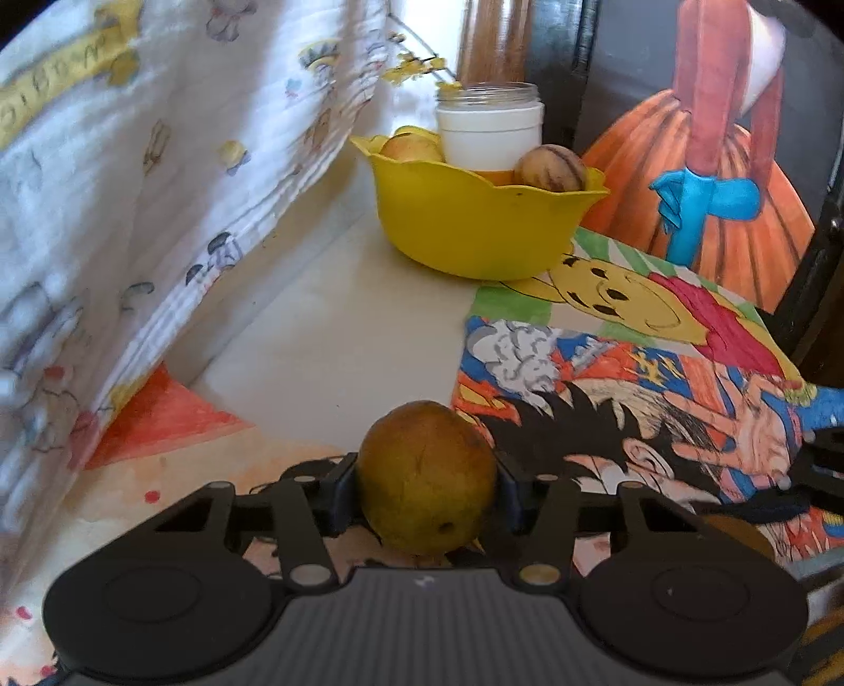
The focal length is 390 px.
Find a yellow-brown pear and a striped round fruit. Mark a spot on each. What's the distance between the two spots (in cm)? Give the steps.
Yellow-brown pear: at (426, 475), depth ≈ 11.1 cm
Striped round fruit: at (550, 168), depth ≈ 22.1 cm
Difference across the image ≈ 17.9 cm
Depth difference = 22.1 − 11.1 = 11.0 cm
Total distance = √(difference across the image² + depth difference²) = √(17.9² + 11.0²) = 21.0 cm
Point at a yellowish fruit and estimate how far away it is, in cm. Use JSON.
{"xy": [412, 148], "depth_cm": 26.5}
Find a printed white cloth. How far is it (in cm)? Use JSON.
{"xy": [159, 185], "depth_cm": 10.9}
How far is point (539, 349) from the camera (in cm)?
24.6
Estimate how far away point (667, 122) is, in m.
0.468
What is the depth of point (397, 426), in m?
0.124
